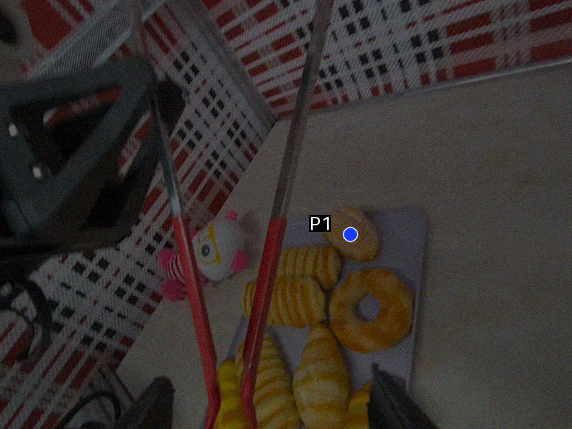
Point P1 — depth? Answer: about 43.0 cm
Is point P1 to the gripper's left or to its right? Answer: right
